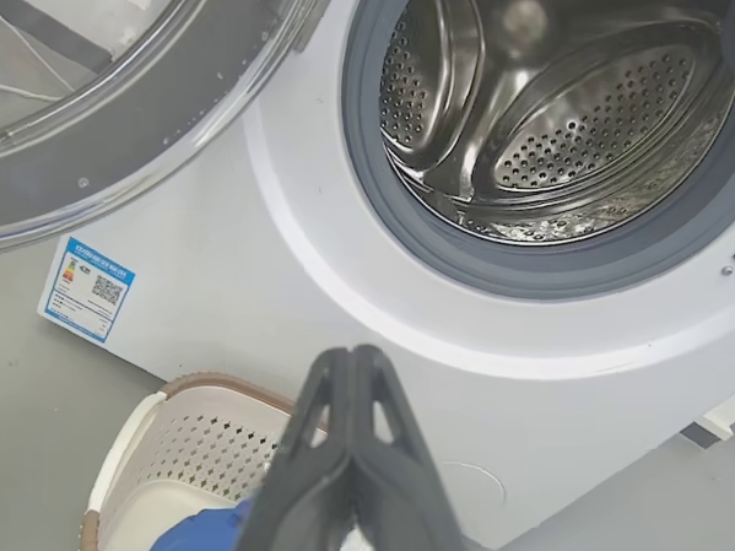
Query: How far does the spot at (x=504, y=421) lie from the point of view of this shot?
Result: ~24.1 inches
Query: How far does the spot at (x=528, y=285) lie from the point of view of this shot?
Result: ~21.6 inches
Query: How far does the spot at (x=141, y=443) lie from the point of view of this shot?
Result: ~19.3 inches
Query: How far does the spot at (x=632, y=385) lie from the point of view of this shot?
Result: ~22.2 inches
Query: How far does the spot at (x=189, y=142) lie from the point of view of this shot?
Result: ~12.0 inches
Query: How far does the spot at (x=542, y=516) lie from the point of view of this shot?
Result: ~26.8 inches
